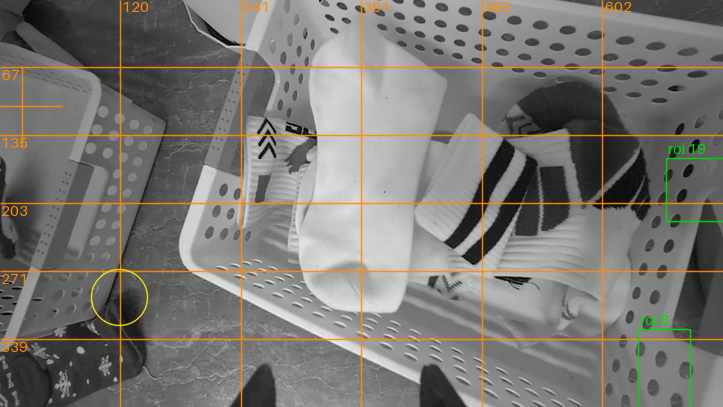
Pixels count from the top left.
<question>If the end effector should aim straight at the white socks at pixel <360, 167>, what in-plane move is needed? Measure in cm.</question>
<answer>right by 0.9 centimeters; up by 1.1 centimeters</answer>
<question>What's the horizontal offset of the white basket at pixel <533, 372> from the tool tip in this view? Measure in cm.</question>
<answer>right by 12.8 centimeters</answer>
